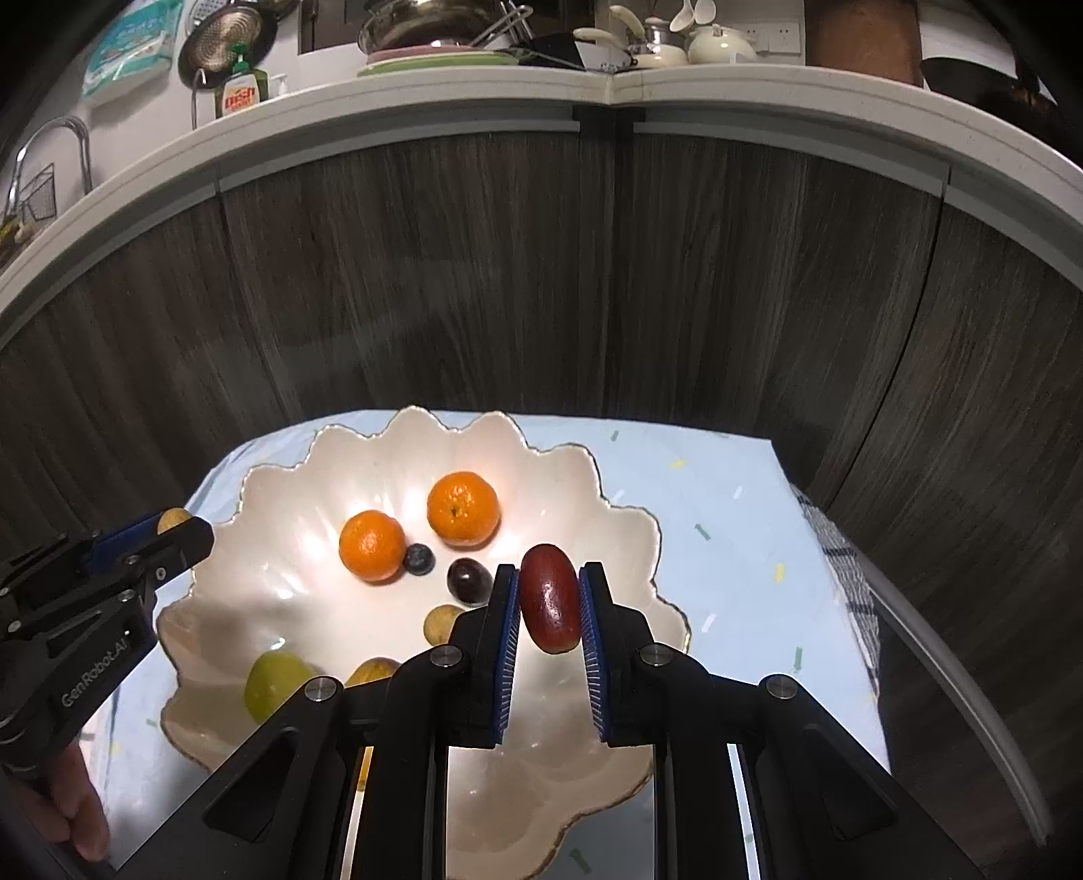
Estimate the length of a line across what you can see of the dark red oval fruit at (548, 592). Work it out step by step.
True size ≈ 3.2 cm
Opposite edges: (548, 543), (550, 654)
Size in pixels = sqrt((550 - 548)^2 + (654 - 543)^2) = 111 px
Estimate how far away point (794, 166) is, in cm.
22.8
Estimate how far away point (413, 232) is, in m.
0.37
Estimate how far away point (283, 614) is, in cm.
22.2
